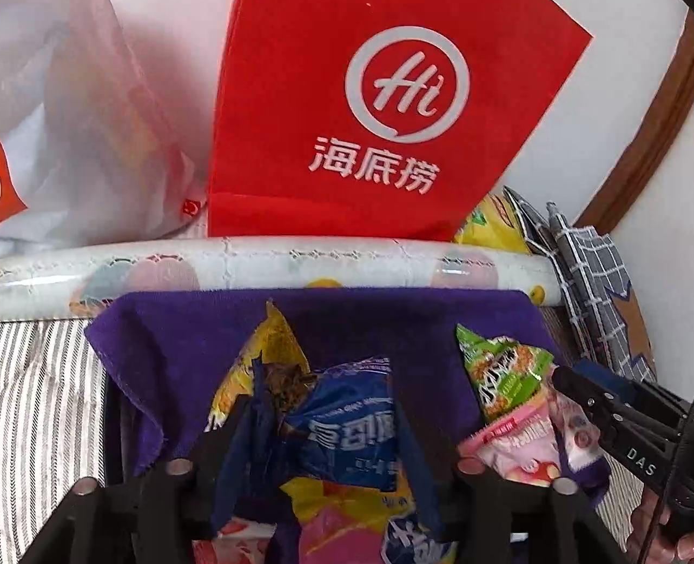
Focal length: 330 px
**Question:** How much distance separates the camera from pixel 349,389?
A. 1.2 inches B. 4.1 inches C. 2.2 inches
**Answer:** B

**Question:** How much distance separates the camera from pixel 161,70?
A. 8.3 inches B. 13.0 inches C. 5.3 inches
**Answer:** A

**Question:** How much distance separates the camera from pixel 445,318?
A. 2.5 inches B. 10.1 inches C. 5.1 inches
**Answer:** B

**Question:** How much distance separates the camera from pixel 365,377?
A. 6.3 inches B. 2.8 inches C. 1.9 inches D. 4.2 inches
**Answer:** D

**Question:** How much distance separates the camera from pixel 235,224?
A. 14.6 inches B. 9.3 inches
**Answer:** B

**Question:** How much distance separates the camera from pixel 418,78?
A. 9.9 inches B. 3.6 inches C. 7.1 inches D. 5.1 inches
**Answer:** C

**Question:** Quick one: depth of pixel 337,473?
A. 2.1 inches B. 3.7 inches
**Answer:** B

